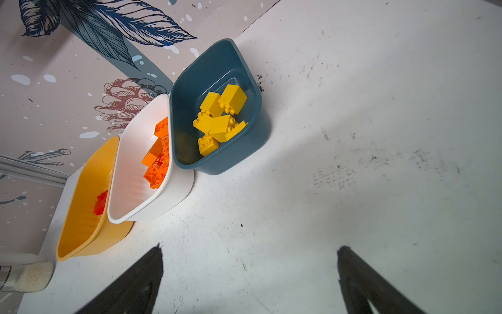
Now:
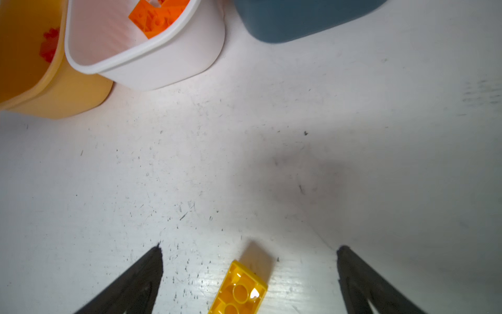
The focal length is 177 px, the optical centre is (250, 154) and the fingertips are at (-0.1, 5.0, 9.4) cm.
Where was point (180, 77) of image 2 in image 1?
[172, 205]
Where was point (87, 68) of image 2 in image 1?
[119, 220]
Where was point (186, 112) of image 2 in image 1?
[176, 228]
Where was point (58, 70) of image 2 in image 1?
[102, 224]
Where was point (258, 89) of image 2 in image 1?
[214, 202]
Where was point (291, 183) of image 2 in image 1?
[238, 263]
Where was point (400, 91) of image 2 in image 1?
[284, 186]
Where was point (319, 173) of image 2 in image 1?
[252, 252]
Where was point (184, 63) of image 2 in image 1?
[174, 197]
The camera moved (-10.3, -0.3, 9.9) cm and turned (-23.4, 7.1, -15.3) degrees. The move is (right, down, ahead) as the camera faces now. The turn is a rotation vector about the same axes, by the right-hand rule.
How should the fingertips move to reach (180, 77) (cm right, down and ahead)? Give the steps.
Match in image 1: (172, 205)
Lens distortion: small
Without the rotation = (172, 205) rotated by (23.4, -7.1, 15.3) degrees = (143, 106)
Disparity in x = 143 − 180 = -37 px
Pixels from centre = 143 − 250 = -107 px
Depth = (focal length × move right − pixels from centre × move ahead) ÷ disparity = (177 × (-10.3) − (-107) × 9.9) ÷ (-37) = (-1823.1 − (-1059.3)) ÷ (-37) = -763.8 ÷ (-37) = 20.6 cm
Right of the camera ≈ -8.2 cm
Down from the camera ≈ -8.4 cm
Offset = (right, down, depth) − fingertips = (-8.2, -8.4, 20.6) − (-0.1, 5.0, 9.4) = (-8.1, -13.4, 11.2) cm
Is that point where the fingertips would close? no
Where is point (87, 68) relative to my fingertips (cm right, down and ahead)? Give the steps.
Match in image 1: (119, 220)
Lens distortion: small, but non-square pixels can throw off triangulation
Estimated depth ≈ 16.0 cm
Right of the camera ≈ -14.9 cm
Down from the camera ≈ -7.3 cm
Offset = (right, down, depth) − fingertips = (-14.9, -7.3, 16.0) − (-0.1, 5.0, 9.4) = (-14.8, -12.3, 6.6) cm
Is that point where the fingertips would close? no
